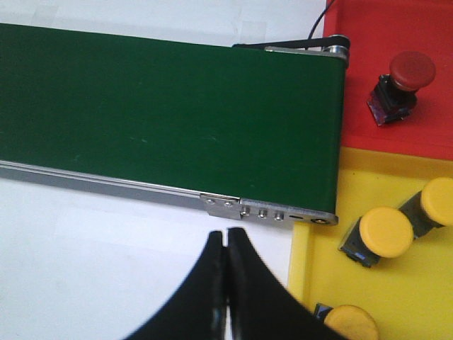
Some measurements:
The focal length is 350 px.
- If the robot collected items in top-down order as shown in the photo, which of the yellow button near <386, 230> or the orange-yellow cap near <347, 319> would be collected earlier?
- the yellow button
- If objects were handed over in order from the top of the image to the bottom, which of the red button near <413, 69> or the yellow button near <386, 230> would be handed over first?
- the red button
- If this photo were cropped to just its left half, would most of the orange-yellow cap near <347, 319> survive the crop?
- no
